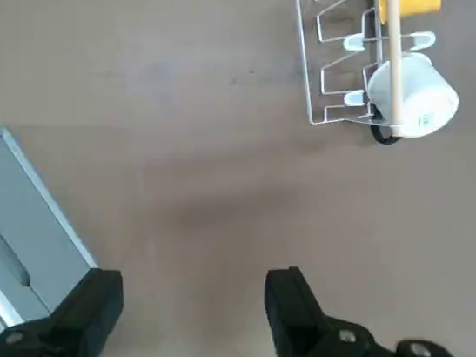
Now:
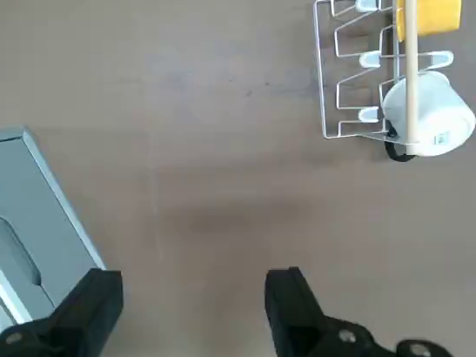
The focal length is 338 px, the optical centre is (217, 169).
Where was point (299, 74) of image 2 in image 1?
[283, 61]
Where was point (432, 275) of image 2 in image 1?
[421, 255]
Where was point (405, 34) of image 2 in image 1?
[387, 15]
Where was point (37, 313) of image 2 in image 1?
[28, 314]
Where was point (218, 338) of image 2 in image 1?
[214, 329]
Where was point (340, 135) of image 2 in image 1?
[326, 120]
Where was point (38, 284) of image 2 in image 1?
[28, 285]
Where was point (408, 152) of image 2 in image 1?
[394, 134]
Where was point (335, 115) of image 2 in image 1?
[320, 100]
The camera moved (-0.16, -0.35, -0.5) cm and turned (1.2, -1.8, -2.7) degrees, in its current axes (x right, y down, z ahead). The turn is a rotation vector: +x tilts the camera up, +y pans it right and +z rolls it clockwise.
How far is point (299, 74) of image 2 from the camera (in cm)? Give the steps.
Same point in image 1: (283, 61)
Lens distortion: small
Without the rotation = (283, 61) rotated by (-1.2, 1.8, 2.7) degrees = (299, 72)
Parallax in y = 72 - 74 = -2 px, too small to triangulate
Depth by eye ≈ 57.0 cm
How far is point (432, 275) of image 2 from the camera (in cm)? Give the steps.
Same point in image 1: (421, 255)
Lens distortion: small
Without the rotation = (421, 255) rotated by (-1.2, 1.8, 2.7) degrees = (432, 274)
Parallax in y = 274 - 275 = -1 px, too small to triangulate
Depth by eye ≈ 63.9 cm
